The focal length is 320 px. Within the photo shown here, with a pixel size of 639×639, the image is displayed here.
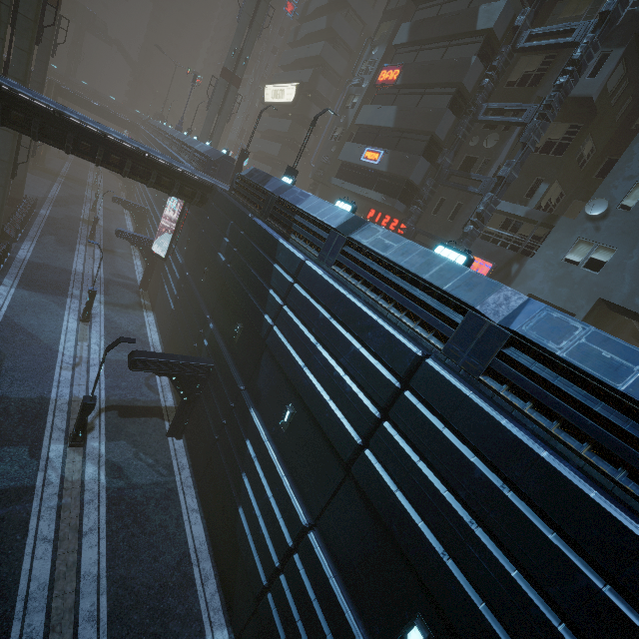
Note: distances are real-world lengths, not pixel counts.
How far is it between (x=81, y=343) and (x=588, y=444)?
24.1 metres

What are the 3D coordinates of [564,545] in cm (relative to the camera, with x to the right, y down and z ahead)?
(379, 349, 494)

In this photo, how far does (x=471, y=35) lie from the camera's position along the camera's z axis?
65.1 feet

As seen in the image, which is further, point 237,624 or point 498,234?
point 498,234

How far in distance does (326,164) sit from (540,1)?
57.9ft

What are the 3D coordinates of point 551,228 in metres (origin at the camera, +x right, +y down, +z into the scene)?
(12.76, -5.02, 17.56)

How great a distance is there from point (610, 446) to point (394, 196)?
20.2m

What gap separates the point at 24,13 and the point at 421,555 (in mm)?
33971

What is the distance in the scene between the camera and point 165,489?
1428cm

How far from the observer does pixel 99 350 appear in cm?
2003

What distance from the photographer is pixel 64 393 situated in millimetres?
16156

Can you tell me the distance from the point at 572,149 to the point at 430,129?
8.06m

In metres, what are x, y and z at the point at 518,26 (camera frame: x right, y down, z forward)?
(11.65, -17.14, 18.69)

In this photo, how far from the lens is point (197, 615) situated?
36.0 feet

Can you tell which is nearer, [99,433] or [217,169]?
[99,433]

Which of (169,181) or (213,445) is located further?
(169,181)

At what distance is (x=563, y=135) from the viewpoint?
61.9 feet

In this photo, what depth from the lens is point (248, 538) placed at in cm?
1097

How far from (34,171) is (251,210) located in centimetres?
4983

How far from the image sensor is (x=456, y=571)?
598cm

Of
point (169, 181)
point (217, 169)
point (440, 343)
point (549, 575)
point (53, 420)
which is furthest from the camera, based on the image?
point (217, 169)

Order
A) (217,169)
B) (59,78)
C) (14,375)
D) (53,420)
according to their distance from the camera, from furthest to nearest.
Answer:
(59,78), (217,169), (14,375), (53,420)

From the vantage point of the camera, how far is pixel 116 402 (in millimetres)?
17172
